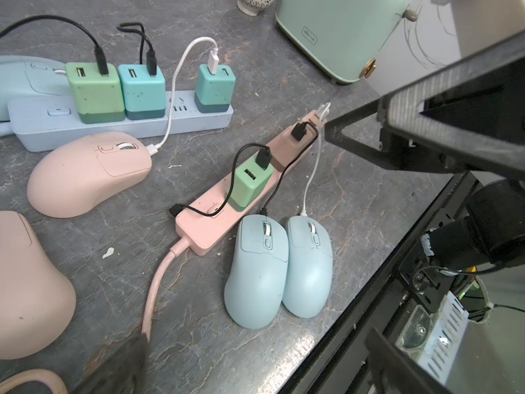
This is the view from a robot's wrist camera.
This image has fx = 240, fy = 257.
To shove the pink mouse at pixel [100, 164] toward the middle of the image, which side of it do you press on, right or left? left
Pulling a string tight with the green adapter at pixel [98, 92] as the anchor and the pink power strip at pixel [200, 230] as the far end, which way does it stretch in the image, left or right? right
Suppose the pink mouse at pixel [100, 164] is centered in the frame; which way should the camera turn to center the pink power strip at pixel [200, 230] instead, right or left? right
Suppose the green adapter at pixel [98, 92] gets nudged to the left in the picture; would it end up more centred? no
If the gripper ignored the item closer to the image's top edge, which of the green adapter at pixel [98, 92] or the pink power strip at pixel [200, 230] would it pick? the pink power strip
